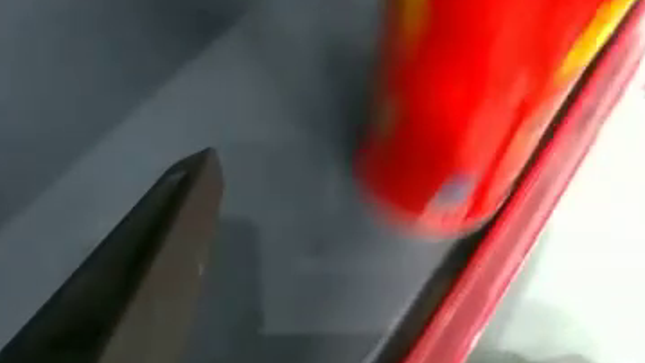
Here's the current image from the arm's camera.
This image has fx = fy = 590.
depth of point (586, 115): 272 millimeters
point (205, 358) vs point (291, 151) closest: Point (205, 358)
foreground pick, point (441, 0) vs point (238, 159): Point (441, 0)
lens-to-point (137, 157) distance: 247 millimeters
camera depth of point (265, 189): 239 millimeters
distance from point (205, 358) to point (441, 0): 142 millimeters
